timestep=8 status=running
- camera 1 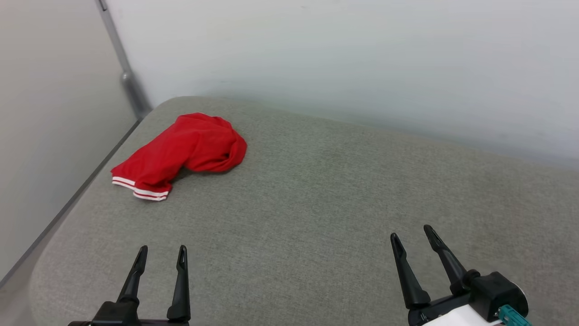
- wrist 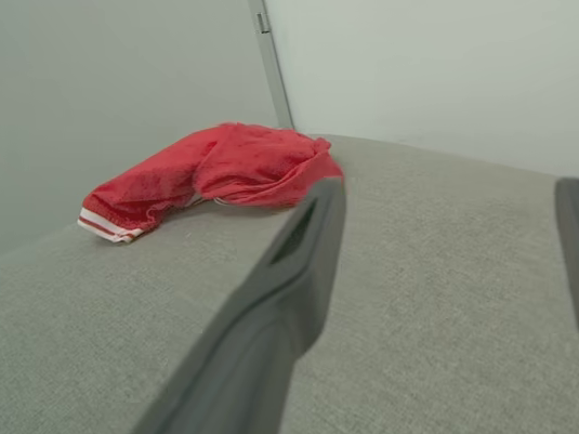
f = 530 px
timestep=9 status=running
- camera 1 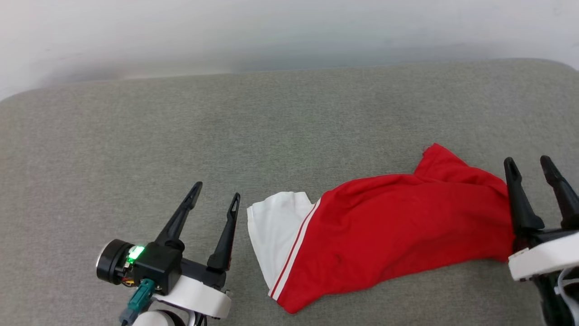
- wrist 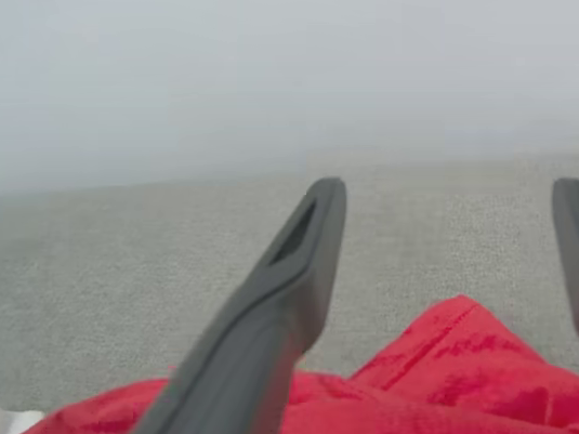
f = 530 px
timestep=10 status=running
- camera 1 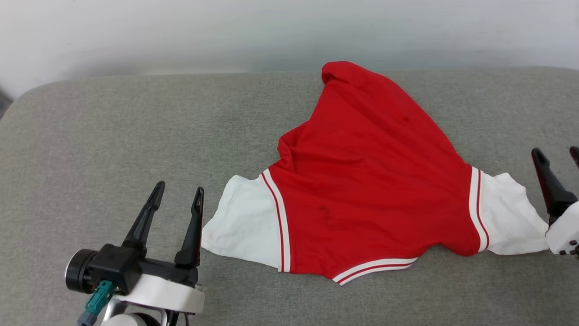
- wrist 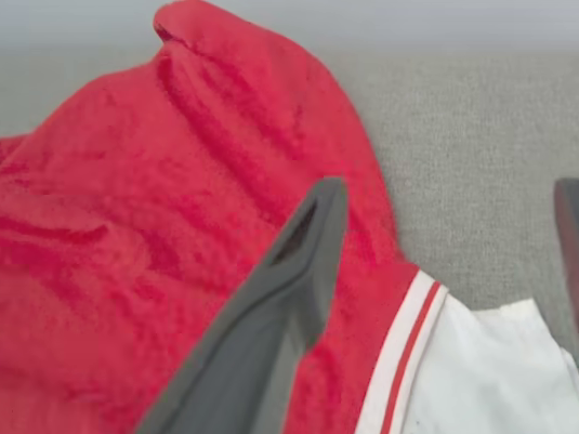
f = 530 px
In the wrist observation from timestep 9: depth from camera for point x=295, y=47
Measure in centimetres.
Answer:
60.5
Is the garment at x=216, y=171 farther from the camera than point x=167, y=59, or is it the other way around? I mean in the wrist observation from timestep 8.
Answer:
point x=167, y=59
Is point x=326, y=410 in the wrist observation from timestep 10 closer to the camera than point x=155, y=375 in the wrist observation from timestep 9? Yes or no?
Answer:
Yes
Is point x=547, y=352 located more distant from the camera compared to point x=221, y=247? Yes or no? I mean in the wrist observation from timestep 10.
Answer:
No
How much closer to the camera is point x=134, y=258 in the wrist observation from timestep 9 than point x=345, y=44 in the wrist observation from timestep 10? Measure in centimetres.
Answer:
17.8
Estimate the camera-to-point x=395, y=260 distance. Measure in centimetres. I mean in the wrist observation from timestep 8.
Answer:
37.5
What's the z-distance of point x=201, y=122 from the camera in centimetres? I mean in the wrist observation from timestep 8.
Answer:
98.9
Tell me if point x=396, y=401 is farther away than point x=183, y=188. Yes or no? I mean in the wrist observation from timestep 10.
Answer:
No
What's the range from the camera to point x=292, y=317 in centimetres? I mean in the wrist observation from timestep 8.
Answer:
8.4
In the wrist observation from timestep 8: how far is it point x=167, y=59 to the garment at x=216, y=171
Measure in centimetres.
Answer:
51.0
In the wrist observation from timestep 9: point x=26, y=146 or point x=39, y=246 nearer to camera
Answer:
point x=39, y=246
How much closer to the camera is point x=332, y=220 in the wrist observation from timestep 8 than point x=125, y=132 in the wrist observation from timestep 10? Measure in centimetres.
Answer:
25.9
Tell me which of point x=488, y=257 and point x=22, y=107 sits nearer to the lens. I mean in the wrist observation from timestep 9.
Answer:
point x=488, y=257
